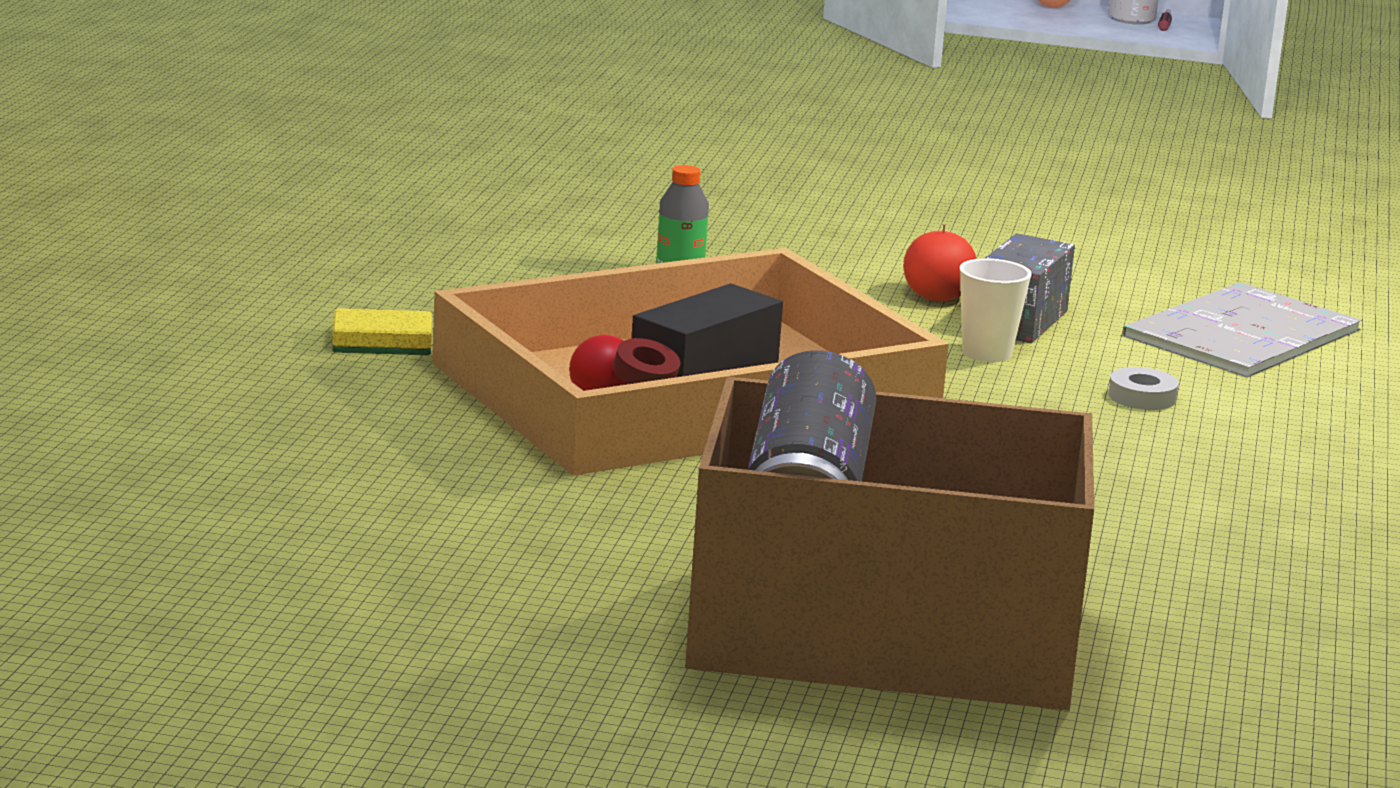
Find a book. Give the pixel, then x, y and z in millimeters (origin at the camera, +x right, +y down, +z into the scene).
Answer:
[1242,329], at (570, -68, 3082)

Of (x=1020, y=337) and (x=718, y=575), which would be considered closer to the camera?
(x=718, y=575)

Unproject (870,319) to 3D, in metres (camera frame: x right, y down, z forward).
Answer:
(0.168, -0.073, 2.889)

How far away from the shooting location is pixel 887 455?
2.415m

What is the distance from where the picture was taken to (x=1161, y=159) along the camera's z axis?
12.141 feet

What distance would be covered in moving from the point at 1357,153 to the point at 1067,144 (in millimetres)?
383

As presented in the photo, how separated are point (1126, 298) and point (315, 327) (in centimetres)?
88.5

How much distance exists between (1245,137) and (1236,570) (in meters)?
1.400

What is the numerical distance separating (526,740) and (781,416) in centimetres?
32.4

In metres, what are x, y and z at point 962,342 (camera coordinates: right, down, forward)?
(0.268, -0.053, 2.992)

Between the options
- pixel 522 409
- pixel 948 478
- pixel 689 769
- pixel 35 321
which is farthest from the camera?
pixel 35 321

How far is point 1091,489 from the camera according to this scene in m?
2.239

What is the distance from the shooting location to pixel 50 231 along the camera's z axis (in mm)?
3169

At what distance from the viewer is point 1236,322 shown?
310.2cm

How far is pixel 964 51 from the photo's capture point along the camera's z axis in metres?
4.147

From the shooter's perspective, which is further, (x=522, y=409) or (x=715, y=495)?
(x=522, y=409)

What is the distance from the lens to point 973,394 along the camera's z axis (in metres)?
2.887

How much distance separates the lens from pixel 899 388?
278.8cm
